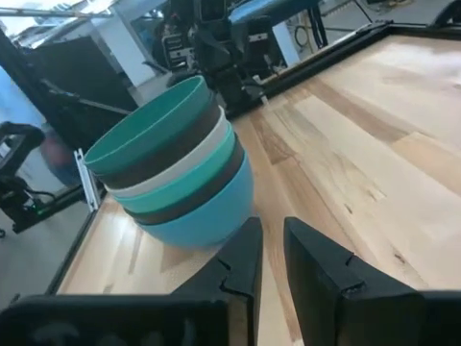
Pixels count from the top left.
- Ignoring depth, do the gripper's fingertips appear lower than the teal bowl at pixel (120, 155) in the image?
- Yes.
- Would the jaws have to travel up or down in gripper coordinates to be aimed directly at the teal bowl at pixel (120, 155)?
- To aim directly at the teal bowl at pixel (120, 155), the end effector must shift, in its own frame, down.
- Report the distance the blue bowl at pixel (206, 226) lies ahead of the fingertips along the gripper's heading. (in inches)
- 6.9 inches along the approach axis.
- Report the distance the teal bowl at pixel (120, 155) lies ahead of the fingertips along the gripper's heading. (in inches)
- 6.2 inches along the approach axis.
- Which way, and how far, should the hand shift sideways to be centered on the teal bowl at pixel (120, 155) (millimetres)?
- 114 millimetres to the left, more or less.
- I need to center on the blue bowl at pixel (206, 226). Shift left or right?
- Left, judging by the image.
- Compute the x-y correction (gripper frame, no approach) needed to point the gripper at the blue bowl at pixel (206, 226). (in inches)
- Shift 1.8 inches to the left and 4.0 inches down.
